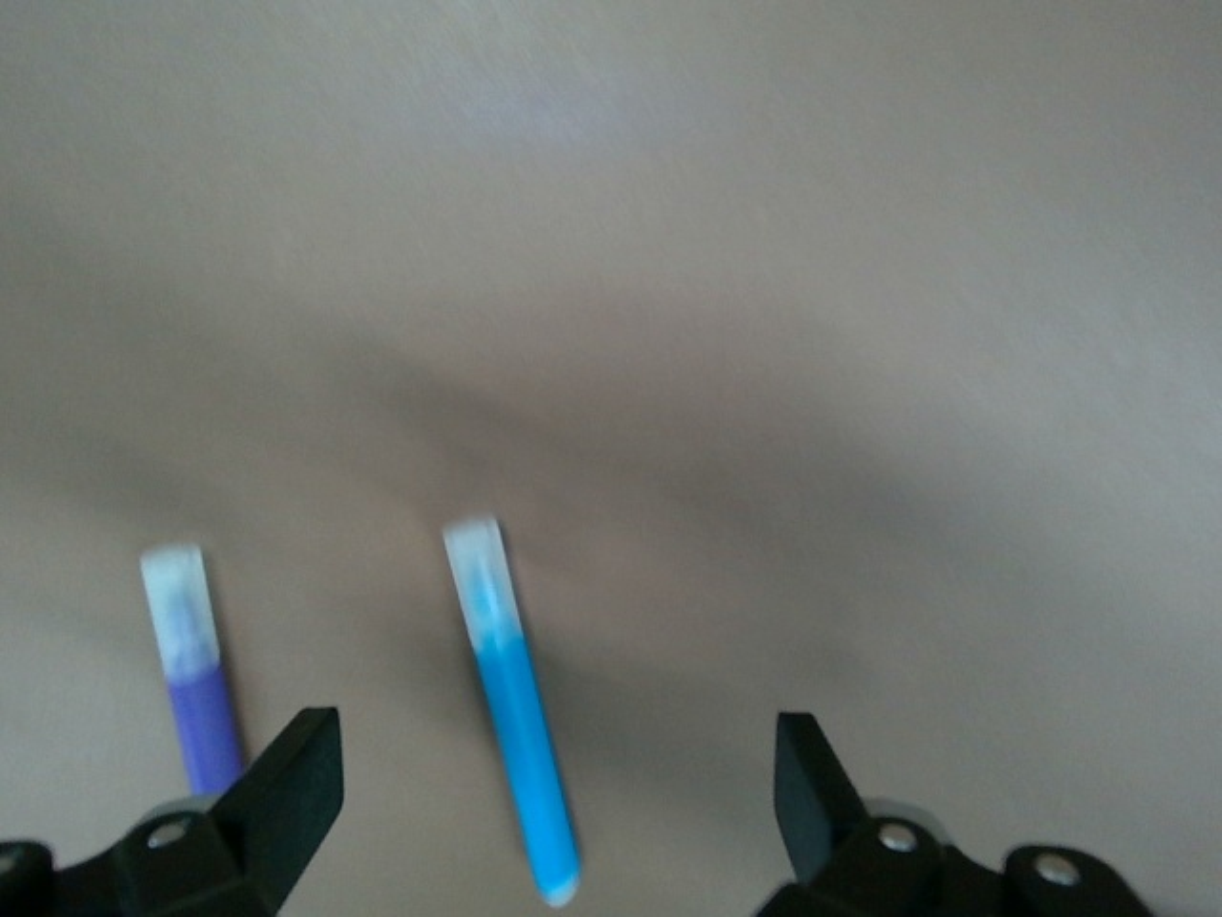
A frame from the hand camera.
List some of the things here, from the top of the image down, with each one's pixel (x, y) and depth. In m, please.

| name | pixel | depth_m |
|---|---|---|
| blue marker | [474, 547] | 0.208 |
| blue marker | [174, 577] | 0.208 |

